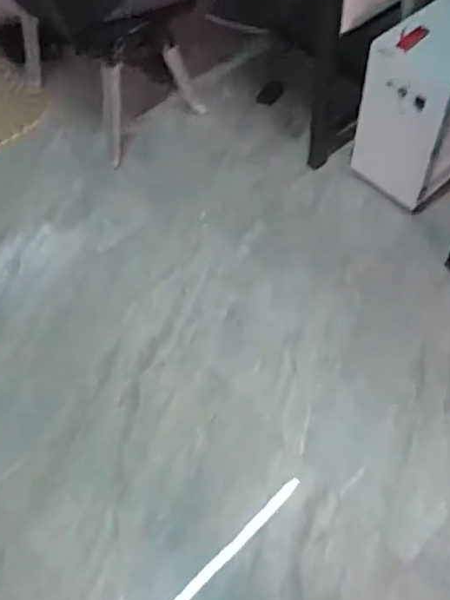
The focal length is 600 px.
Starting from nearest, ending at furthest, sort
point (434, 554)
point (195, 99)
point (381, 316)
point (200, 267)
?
1. point (434, 554)
2. point (381, 316)
3. point (200, 267)
4. point (195, 99)

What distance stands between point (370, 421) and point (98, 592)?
0.754 m

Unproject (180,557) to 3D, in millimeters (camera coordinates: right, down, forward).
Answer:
(-100, 590, 1459)

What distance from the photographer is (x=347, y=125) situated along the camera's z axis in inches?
70.87

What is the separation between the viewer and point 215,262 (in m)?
1.876

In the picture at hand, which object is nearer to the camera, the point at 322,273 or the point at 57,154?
the point at 322,273

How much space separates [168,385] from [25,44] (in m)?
1.360

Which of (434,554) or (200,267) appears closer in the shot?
(434,554)

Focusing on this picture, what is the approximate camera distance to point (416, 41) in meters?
1.491

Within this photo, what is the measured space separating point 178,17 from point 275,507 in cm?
150.5

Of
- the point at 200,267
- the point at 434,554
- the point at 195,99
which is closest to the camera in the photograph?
the point at 434,554

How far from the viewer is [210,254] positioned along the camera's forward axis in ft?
6.216

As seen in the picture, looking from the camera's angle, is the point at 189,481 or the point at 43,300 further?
the point at 43,300

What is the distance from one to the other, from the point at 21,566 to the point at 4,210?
1113 millimetres

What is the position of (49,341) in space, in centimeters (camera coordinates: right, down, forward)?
(-49.9, 11.2, 177.5)

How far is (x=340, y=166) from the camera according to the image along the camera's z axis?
194.0 centimetres

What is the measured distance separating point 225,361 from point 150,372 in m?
0.206

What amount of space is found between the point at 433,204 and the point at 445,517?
0.928 metres

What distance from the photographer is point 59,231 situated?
1945 millimetres

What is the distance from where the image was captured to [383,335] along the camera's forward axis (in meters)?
1.663

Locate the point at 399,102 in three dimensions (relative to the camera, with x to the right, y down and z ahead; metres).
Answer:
(0.480, -0.547, 1.601)

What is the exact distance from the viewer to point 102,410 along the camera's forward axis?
1.647 metres

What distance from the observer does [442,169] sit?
1.777 meters
